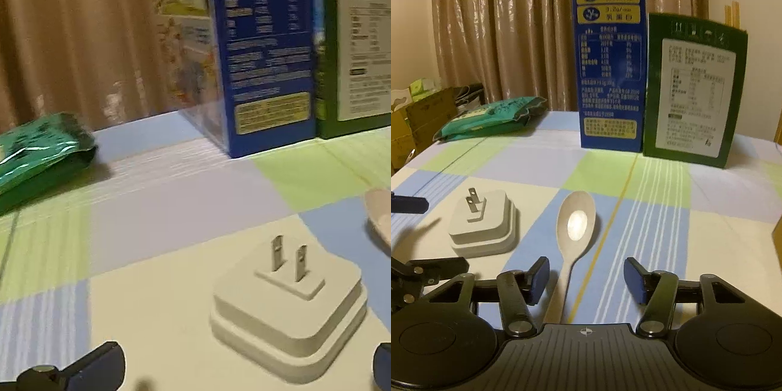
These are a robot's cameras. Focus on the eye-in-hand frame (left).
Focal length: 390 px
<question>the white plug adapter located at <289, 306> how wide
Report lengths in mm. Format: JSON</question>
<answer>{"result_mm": 64}</answer>
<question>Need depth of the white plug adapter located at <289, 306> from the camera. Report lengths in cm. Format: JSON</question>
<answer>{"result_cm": 16.7}</answer>
